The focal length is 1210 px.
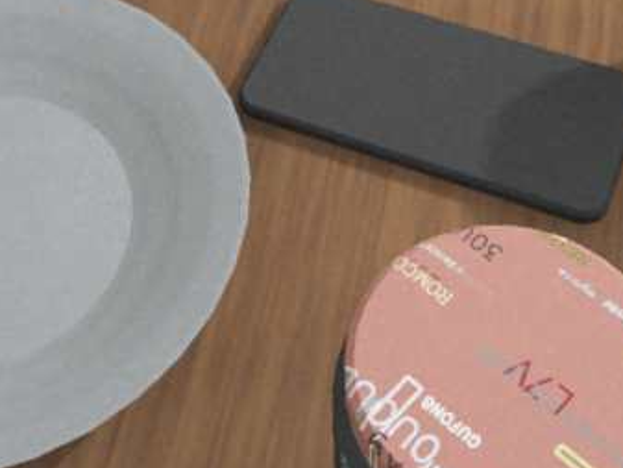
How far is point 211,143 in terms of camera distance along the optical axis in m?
0.46

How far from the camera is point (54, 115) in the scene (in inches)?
19.28

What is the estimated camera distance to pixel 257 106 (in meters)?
0.48

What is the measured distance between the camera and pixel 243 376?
1.421 feet

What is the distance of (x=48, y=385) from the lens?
421mm

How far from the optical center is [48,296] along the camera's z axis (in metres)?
0.45

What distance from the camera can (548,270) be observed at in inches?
11.00

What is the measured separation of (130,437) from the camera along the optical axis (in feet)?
1.39
